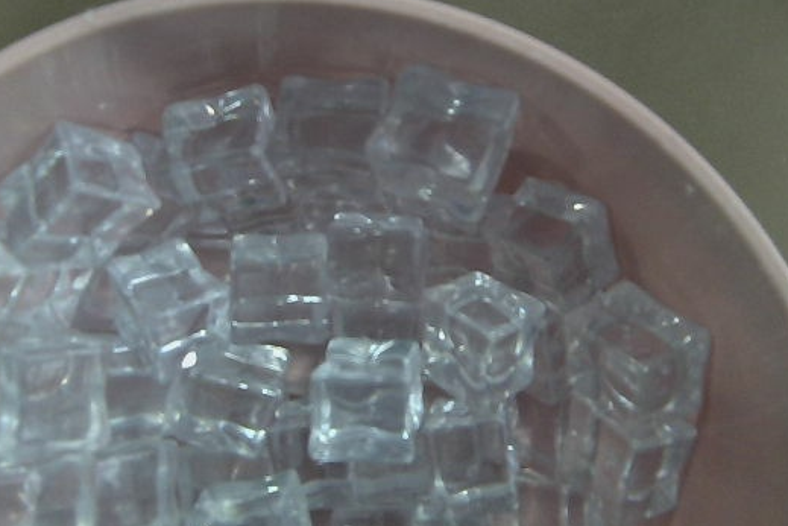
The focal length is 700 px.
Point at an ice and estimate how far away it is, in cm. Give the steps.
Location: (365, 391)
Edge pixels: (364, 459), (367, 339)
Size in the image = sqrt((367 - 364)^2 + (459 - 339)^2) = 120 px
Real size: about 2.7 cm
Distance from the camera = focal length * real size / size in the image = 700 * 2.7 / 120 = 15.8 cm
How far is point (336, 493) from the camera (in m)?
0.171
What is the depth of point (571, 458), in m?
0.170
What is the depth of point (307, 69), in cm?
14.2
